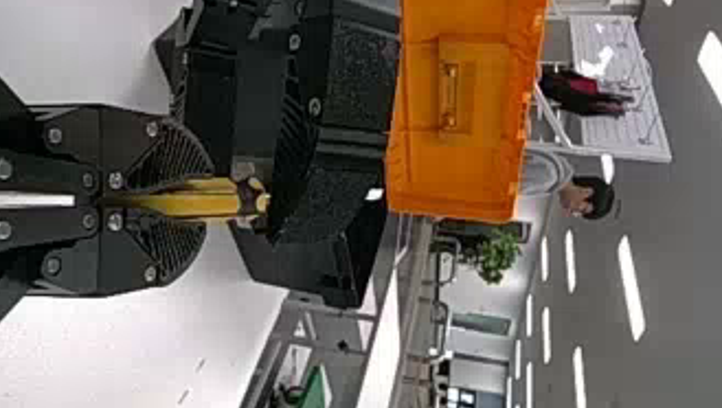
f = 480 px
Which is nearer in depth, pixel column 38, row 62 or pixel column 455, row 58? Pretty sure it's pixel column 38, row 62.
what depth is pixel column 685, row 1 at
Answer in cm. Roughly 453 centimetres.
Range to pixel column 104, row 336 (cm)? Approximately 38 centimetres.
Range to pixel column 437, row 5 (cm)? 52 centimetres or so.
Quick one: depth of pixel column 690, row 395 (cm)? Around 369 centimetres.
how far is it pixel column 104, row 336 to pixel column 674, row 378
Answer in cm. I'd say 476 centimetres.
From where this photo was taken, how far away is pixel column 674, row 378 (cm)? Around 397 centimetres.
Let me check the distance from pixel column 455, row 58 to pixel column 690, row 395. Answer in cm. Straight line: 431 centimetres.
